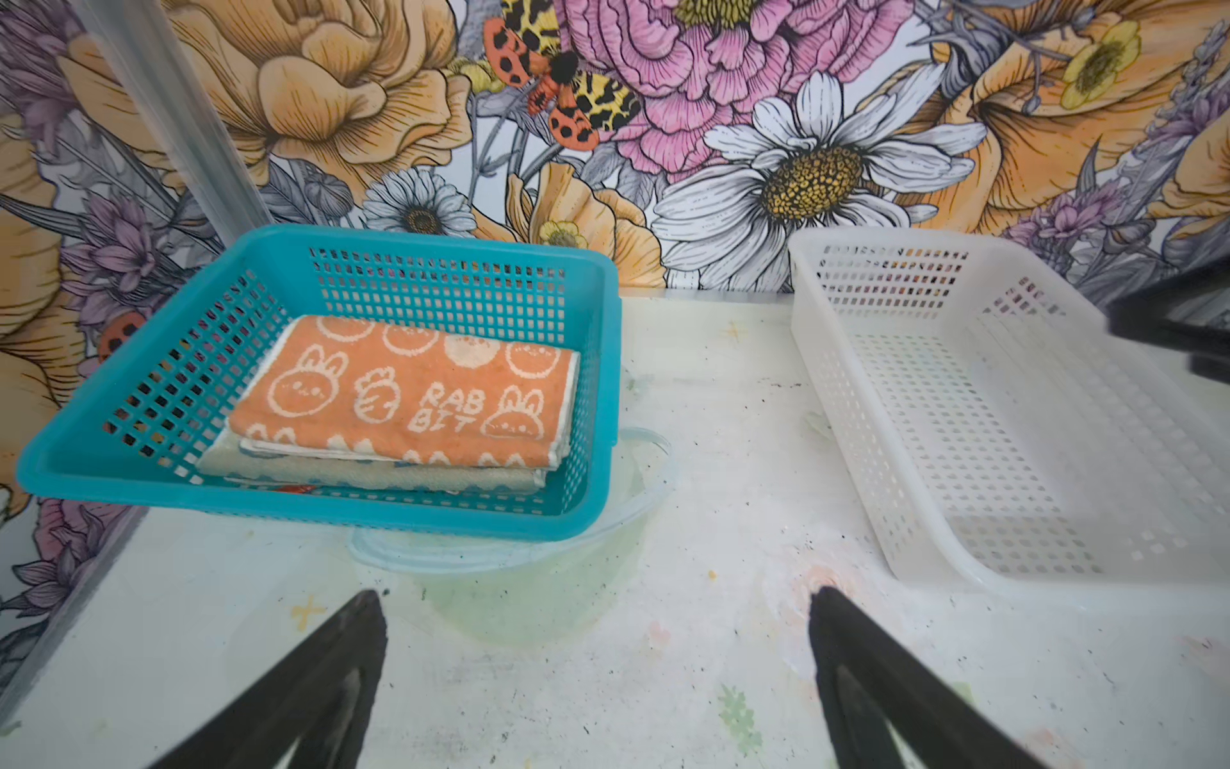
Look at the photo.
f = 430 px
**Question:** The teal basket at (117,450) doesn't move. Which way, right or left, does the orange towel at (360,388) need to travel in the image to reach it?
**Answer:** left

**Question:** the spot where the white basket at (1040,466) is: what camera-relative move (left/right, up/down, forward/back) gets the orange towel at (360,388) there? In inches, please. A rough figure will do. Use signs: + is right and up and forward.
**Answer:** (+25, -3, +2)

